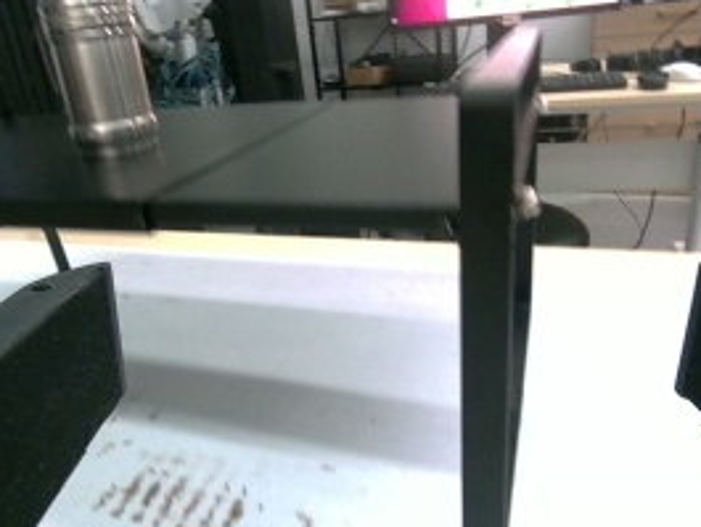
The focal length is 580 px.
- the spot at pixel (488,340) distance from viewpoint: 17cm.
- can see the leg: 1.
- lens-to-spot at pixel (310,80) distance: 328cm.
